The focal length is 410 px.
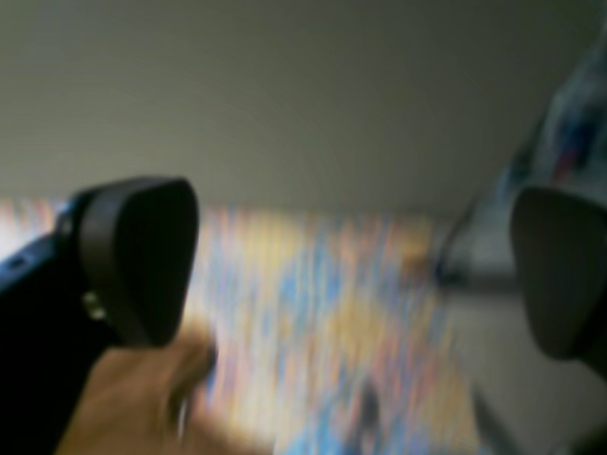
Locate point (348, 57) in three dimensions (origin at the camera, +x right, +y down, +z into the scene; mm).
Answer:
(48, -178, 426)

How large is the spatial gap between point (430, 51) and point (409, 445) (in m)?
0.460

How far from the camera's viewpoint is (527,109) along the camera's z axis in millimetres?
469

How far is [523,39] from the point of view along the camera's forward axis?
1.318 ft

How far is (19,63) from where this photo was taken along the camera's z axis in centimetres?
44.7

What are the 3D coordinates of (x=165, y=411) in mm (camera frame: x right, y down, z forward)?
(-156, 210, 486)

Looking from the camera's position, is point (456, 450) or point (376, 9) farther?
point (456, 450)

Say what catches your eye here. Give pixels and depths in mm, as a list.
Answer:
- table (331, 317): 587 mm
- t-shirt (152, 421): 479 mm

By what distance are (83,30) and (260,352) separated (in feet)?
1.335

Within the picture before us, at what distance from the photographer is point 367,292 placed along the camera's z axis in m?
0.617

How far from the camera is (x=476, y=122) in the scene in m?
0.486

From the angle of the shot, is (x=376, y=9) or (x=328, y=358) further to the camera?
(x=328, y=358)

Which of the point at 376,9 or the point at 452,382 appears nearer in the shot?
the point at 376,9

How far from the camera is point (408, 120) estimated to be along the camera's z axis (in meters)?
0.487

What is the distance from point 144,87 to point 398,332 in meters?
0.449

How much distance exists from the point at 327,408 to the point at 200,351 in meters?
0.174

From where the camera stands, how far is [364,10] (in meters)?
0.388

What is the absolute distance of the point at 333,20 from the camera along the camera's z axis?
0.397m
